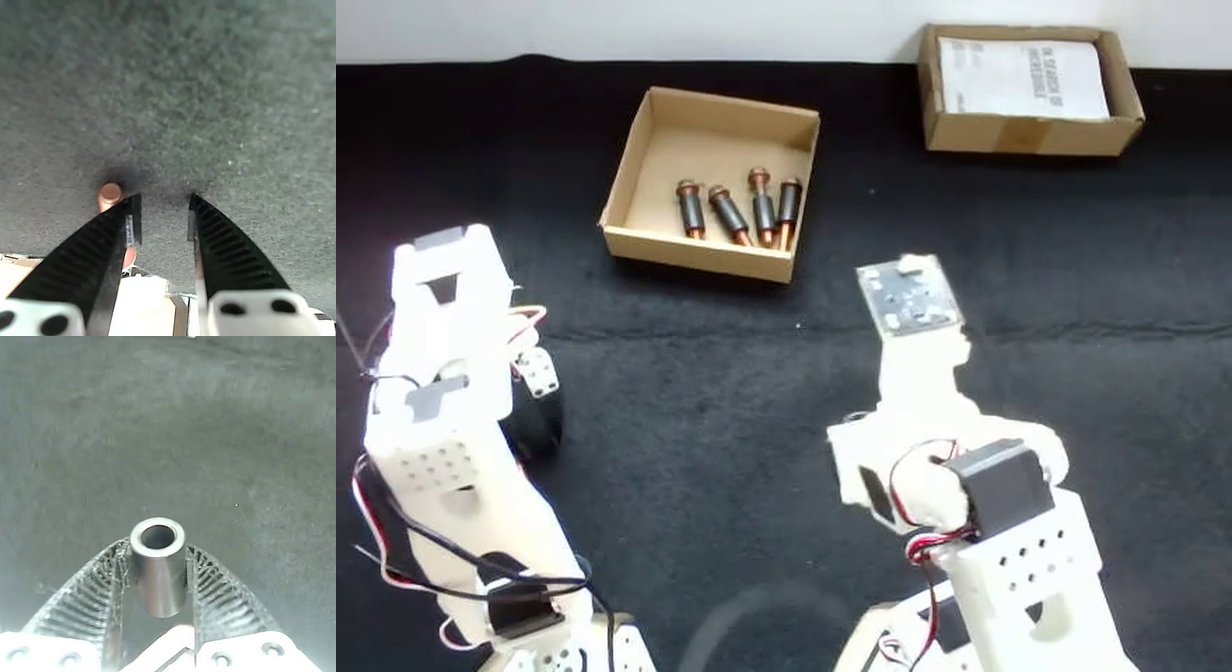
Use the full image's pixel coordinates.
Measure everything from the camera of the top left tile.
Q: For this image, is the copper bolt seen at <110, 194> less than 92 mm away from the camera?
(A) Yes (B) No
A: B
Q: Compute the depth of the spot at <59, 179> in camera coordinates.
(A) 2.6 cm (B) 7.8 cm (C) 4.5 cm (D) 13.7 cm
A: D
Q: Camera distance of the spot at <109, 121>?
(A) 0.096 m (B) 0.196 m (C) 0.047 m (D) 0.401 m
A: A
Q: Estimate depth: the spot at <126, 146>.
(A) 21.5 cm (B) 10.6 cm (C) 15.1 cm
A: B
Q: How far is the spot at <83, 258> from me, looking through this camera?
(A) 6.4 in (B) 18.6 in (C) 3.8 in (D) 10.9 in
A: C
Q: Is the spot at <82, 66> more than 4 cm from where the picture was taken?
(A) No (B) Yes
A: B
